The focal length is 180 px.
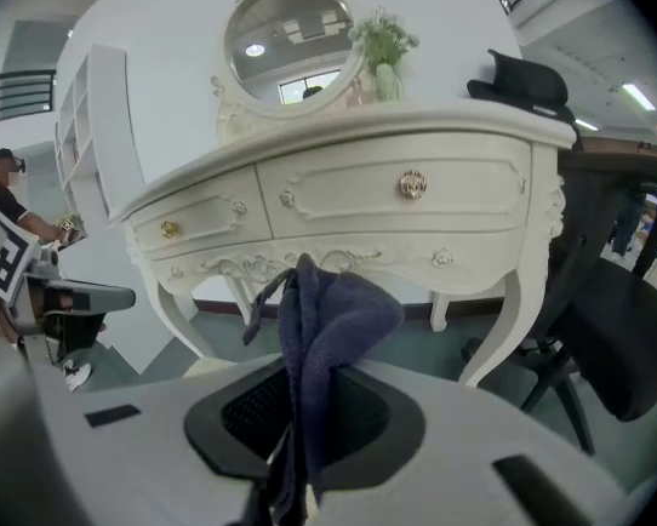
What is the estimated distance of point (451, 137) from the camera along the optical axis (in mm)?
167

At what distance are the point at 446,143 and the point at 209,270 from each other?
1.437ft

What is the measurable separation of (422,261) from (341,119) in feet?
0.682

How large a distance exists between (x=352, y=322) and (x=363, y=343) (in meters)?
0.012

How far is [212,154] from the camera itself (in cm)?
21.2

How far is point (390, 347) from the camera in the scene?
74.7 cm

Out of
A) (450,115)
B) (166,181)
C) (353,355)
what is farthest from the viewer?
(166,181)

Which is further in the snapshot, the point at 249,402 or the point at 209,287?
the point at 209,287

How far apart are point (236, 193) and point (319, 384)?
28.4cm

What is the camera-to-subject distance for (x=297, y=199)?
0.249 m

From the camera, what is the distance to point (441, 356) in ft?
2.156

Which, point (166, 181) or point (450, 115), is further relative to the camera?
point (166, 181)

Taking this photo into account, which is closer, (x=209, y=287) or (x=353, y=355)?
(x=353, y=355)

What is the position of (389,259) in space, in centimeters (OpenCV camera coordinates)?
(8.7, -0.4, 25.5)

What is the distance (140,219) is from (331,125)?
0.426 metres

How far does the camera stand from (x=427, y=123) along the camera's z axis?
16.1 centimetres

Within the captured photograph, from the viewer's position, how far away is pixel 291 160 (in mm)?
225

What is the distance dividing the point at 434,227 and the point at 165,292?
0.681m

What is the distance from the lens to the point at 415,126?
0.553ft

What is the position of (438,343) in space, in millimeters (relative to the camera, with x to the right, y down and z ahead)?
(490, 352, 715)

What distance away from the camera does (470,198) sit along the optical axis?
7.49 inches

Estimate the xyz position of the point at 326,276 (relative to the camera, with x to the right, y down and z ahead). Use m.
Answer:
(-0.001, 0.008, 0.106)

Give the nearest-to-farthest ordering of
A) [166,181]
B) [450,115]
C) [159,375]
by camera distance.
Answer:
[450,115] < [166,181] < [159,375]
